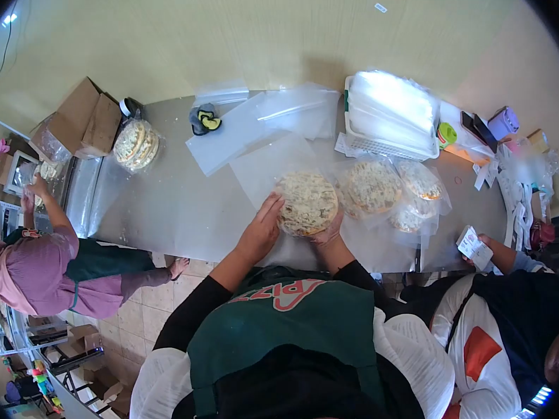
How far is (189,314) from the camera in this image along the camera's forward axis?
36.1cm

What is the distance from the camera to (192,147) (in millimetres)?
653

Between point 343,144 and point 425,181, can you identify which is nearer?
point 425,181

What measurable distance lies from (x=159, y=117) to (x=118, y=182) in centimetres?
29.9

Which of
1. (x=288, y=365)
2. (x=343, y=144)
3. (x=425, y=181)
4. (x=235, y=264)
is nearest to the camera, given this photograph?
(x=288, y=365)

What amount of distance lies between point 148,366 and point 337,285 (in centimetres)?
29.9

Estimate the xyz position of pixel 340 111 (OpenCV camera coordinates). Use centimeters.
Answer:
(20.9, -33.0, 66.0)

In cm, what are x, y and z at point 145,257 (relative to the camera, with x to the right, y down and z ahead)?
(-63.1, 22.9, 86.5)

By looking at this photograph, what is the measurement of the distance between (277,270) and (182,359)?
0.994ft

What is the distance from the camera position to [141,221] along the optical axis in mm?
617

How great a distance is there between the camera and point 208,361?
0.596 feet

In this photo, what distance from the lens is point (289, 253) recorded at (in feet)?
2.152

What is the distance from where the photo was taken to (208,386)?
5.95 inches

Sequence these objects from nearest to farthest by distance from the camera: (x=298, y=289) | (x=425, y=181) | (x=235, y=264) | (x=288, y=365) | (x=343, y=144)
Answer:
(x=288, y=365)
(x=298, y=289)
(x=235, y=264)
(x=425, y=181)
(x=343, y=144)

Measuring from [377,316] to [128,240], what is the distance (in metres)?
0.745

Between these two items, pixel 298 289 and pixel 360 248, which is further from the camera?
pixel 360 248

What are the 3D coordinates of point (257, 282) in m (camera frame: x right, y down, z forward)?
(-0.048, 0.163, 0.463)

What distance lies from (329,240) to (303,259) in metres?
0.201

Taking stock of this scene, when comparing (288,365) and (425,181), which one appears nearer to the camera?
(288,365)

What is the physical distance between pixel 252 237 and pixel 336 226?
0.184 m

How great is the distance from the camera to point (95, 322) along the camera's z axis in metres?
1.255

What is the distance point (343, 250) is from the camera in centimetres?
44.3

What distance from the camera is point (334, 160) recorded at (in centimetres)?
61.7
